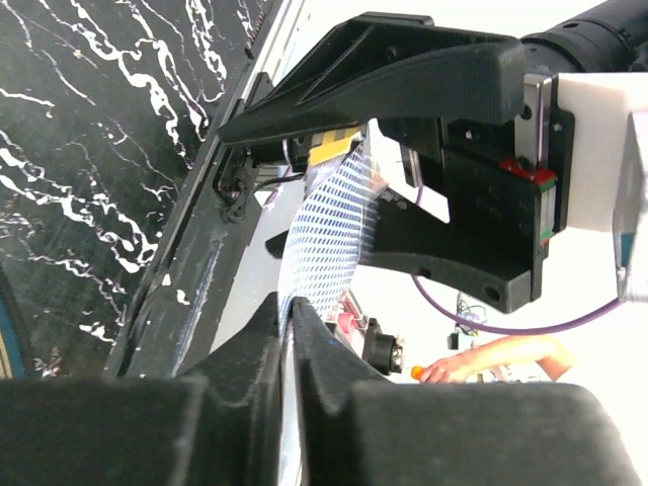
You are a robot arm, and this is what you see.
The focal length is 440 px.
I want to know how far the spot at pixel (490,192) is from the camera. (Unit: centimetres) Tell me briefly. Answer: Looks like 17.7 cm.
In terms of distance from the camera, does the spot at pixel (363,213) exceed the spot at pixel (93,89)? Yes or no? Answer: No
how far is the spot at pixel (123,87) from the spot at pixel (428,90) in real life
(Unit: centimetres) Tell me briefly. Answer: roughly 31.6 cm
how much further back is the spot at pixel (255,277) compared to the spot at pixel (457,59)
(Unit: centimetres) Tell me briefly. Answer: 48.8 cm behind.
